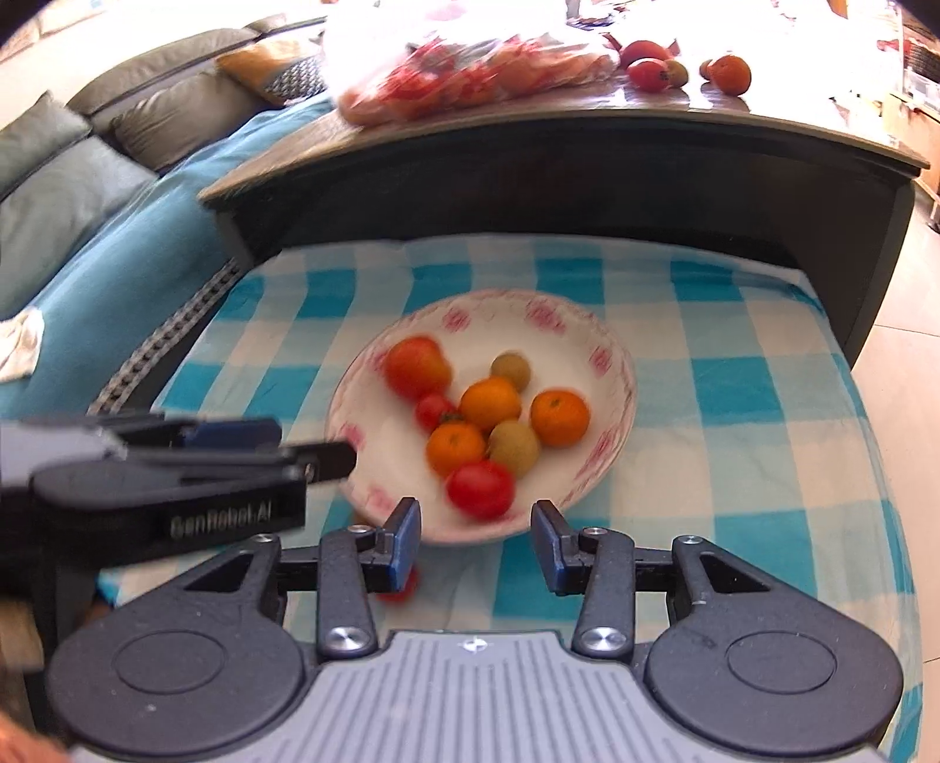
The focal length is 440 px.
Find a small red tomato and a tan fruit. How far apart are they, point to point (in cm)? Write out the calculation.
Small red tomato: at (481, 488), depth ≈ 20.3 cm
Tan fruit: at (514, 446), depth ≈ 22.3 cm
Offset in the image plane ≈ 2.5 cm
Depth offset = 22.3 - 20.3 = 2.0 cm
Straight-line distance = √(offset in the image plane² + depth offset²) = √(2.5² + 2.0²) = 3.2 cm
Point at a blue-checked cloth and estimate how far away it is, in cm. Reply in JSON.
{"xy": [752, 449], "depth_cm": 21.3}
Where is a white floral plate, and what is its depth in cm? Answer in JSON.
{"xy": [573, 351], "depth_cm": 27.4}
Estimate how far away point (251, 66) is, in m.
0.886
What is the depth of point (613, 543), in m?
0.091
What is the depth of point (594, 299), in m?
0.321
